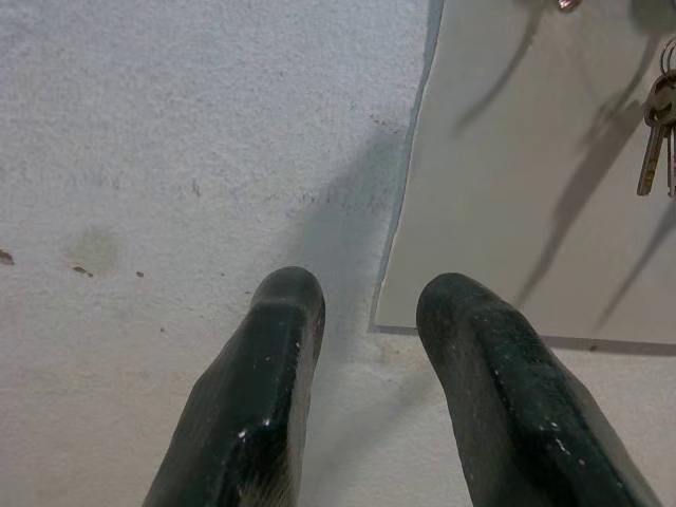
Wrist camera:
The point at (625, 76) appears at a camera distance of 0.183 m.
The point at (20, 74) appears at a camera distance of 0.164 m.
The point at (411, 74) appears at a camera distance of 0.176 m.
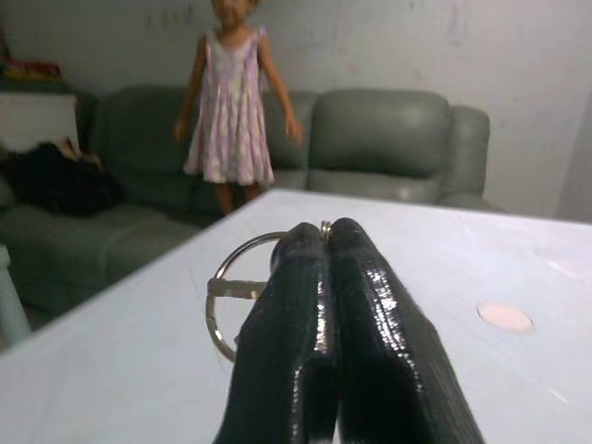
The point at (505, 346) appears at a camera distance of 0.332 m.
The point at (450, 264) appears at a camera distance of 0.495 m.
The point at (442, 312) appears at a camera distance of 0.380 m.
